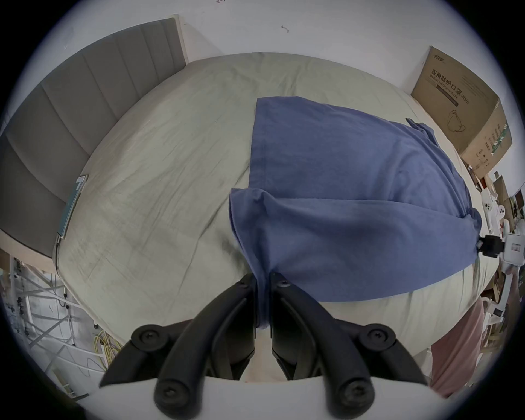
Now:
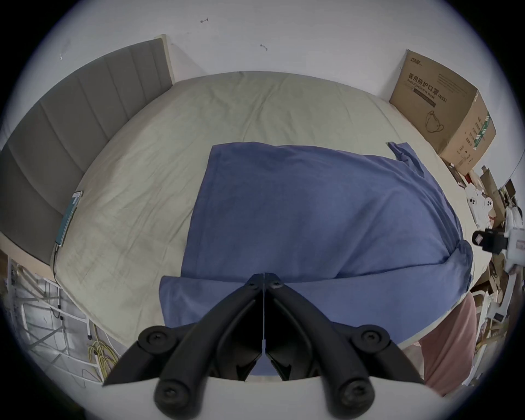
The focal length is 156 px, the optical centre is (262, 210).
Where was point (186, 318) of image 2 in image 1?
hidden
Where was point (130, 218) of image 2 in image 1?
[145, 205]
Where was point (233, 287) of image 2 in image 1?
hidden
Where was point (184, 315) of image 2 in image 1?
hidden
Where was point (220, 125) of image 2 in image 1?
[251, 100]
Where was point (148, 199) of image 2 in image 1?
[167, 181]
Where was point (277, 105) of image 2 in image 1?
[310, 85]
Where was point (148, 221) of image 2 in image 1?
[169, 209]
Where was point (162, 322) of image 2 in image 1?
hidden
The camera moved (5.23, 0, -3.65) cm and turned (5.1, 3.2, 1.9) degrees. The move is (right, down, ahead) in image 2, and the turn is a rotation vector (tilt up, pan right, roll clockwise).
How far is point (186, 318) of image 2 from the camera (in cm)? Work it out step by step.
Same point in image 1: hidden, so can't triangulate
Estimated depth ≈ 13.0 cm
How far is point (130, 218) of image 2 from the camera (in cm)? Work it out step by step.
Same point in image 1: (145, 205)
Lens distortion: too large to triangulate
Estimated depth ≈ 19.8 cm
